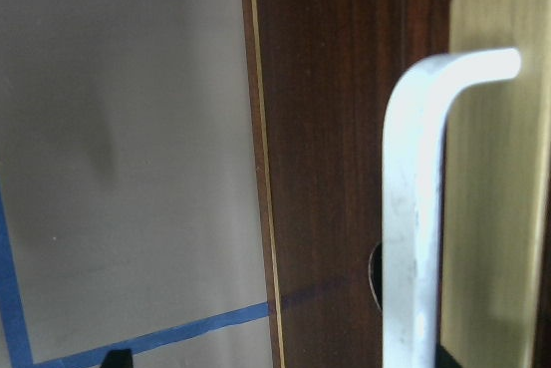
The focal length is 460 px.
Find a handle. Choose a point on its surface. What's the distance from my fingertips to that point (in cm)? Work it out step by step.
Where the fingertips would meet: pixel (270, 357), depth ≈ 16.0 cm
Handle: pixel (423, 95), depth ≈ 10.7 cm
Ahead = object depth − fingertip depth = 10.7 − 16.0 = -5.3 cm
Right of the fingertips ≈ 3.1 cm
Down from the fingertips ≈ -8.0 cm
Distance = √(ahead² + right² + down²) = √((-5.3)² + 3.1² + (-8.0)²) = 10.1 cm
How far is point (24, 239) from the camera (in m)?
0.22
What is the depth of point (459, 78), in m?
0.11
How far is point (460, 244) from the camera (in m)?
0.14
